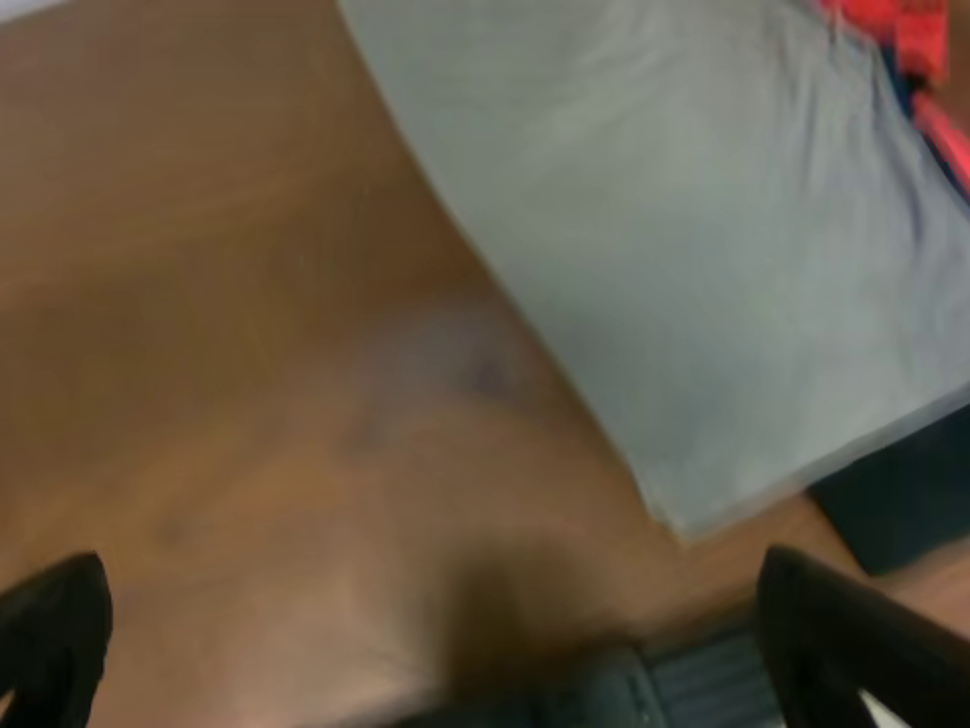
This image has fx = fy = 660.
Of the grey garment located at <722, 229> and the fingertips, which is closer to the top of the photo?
The grey garment located at <722, 229>.
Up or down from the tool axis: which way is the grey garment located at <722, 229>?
Down.
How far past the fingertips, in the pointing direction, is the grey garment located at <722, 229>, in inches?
14.9 inches.
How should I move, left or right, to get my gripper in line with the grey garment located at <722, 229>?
Right.
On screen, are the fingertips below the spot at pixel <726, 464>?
Yes.
